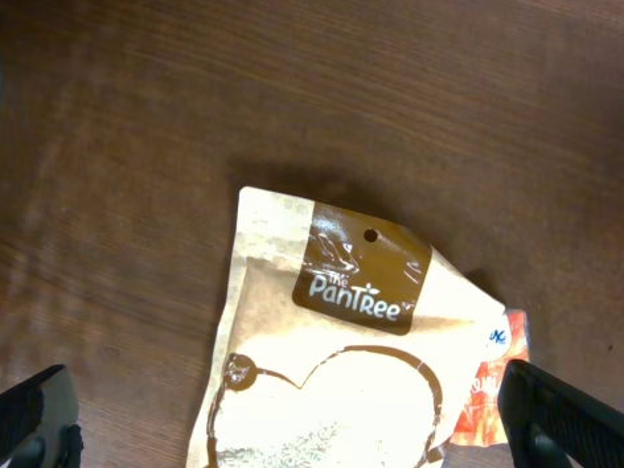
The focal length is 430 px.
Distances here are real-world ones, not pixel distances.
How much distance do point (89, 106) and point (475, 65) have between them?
0.251 meters

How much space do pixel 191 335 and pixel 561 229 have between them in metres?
0.243

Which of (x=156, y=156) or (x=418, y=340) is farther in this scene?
(x=156, y=156)

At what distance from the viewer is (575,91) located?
0.919 feet

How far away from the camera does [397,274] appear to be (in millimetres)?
243

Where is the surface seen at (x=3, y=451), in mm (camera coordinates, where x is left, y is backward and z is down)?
(52, -69, 37)

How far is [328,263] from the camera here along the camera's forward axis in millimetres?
251

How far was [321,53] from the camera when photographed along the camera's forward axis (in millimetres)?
277

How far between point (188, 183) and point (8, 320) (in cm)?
14.7

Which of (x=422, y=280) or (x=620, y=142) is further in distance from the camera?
(x=620, y=142)

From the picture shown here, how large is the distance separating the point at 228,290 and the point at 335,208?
0.084 metres

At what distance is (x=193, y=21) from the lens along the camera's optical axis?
0.276m

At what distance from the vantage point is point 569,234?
0.908 feet

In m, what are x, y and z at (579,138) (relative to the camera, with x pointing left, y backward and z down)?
(-0.169, -0.279, -0.061)

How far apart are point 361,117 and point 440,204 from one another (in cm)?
7.5

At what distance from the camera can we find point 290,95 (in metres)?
0.276

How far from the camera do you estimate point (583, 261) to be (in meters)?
0.276

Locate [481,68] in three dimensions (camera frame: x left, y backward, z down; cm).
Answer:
(-10.8, -27.9, -10.6)

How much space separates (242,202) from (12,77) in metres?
0.178

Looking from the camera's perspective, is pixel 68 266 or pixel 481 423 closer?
pixel 481 423

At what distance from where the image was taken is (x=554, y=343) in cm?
27.4
